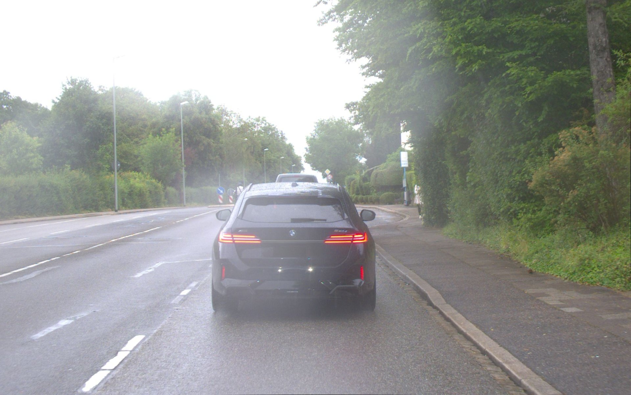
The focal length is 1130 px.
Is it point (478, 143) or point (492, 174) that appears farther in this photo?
point (478, 143)

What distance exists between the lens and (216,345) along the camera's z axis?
38.3ft

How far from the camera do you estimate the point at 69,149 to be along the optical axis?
73674 millimetres

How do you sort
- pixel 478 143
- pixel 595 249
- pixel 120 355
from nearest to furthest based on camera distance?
1. pixel 120 355
2. pixel 595 249
3. pixel 478 143

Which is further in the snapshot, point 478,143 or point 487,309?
point 478,143

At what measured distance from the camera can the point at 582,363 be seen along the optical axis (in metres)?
9.09

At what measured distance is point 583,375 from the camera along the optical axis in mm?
8521

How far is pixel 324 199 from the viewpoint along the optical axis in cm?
1185

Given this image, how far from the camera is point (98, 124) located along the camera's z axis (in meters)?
72.9

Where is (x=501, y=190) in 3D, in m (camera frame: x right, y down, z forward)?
(3.54, -0.06, 21.23)

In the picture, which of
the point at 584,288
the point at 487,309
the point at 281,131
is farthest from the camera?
the point at 584,288

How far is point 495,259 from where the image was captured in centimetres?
1949

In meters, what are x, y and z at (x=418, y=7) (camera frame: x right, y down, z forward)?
(1.93, -3.42, 20.79)

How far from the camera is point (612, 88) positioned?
17.8 meters

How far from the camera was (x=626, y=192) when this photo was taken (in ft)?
52.7

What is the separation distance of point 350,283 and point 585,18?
1026 centimetres

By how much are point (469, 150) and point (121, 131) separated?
50.5 m

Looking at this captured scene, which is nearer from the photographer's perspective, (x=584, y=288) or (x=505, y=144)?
(x=584, y=288)

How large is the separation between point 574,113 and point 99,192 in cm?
5561

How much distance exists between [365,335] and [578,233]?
562 centimetres

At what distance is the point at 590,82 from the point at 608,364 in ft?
35.7

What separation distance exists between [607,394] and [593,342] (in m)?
2.32

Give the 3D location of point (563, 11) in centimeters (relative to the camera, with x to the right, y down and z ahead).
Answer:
(455, -329, 2051)
